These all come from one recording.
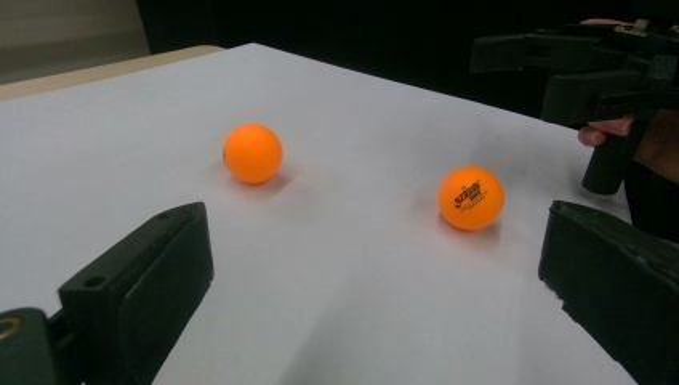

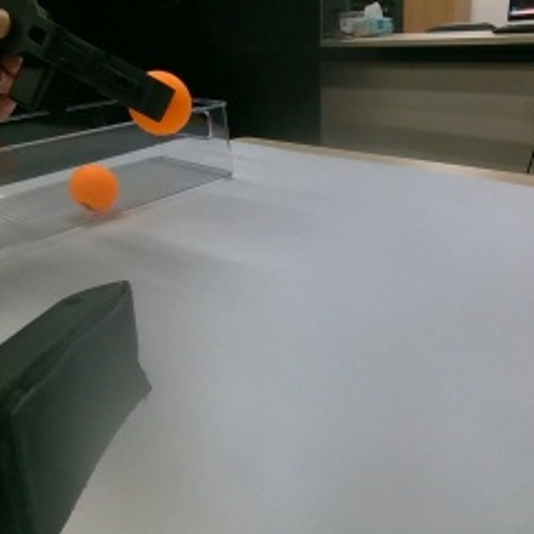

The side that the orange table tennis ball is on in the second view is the left.
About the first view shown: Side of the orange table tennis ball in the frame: right.
